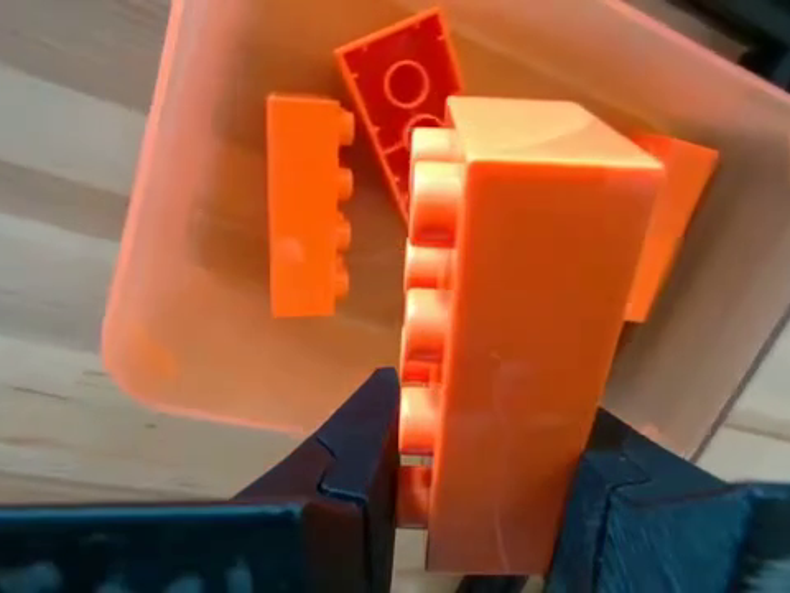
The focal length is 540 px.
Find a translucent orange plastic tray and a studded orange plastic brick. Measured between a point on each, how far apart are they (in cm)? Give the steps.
Translucent orange plastic tray: at (780, 172), depth ≈ 17.5 cm
Studded orange plastic brick: at (308, 122), depth ≈ 14.7 cm
Gap across the image ≈ 15.1 cm
Depth gap = 17.5 - 14.7 = 2.8 cm
Distance = sqrt(gap across the image^2 + depth gap^2) = sqrt(15.1^2 + 2.8^2) = 15.4 cm
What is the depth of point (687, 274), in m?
0.21
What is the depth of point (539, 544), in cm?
7.9
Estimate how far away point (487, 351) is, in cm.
6.6
